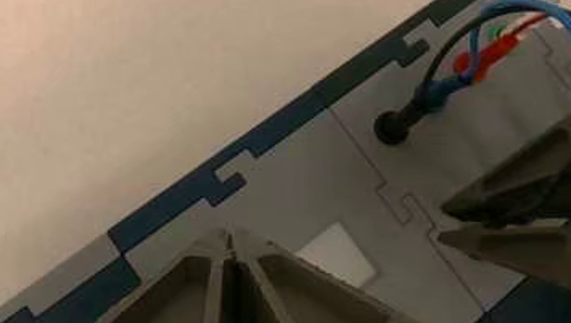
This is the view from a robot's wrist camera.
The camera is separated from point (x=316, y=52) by 15.0 inches.
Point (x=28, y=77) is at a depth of 13.1 inches.
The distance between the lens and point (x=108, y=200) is 13.1 inches.
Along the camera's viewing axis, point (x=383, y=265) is 10.8 inches out.
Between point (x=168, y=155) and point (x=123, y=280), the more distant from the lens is point (x=168, y=155).
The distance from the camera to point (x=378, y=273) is 10.7 inches.
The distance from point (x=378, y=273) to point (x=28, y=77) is 7.6 inches.
